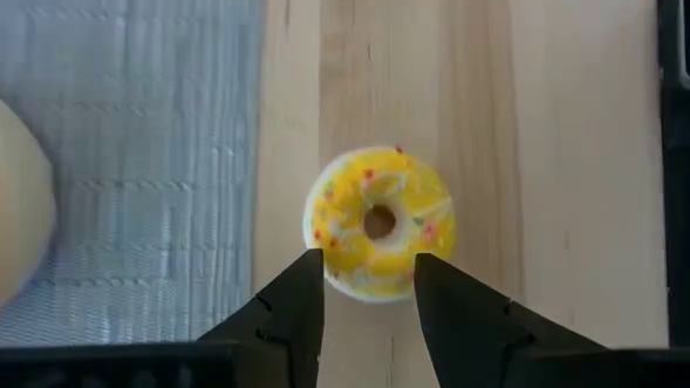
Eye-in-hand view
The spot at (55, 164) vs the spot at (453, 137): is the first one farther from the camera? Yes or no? No.
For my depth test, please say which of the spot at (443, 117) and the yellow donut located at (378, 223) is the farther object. The spot at (443, 117).
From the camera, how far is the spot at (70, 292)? Approximately 12.4 cm.
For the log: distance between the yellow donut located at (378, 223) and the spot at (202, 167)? Approximately 6.5 cm.
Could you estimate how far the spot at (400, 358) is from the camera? Approximately 14.4 cm.
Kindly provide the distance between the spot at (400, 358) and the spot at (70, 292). Approximately 11.8 cm.
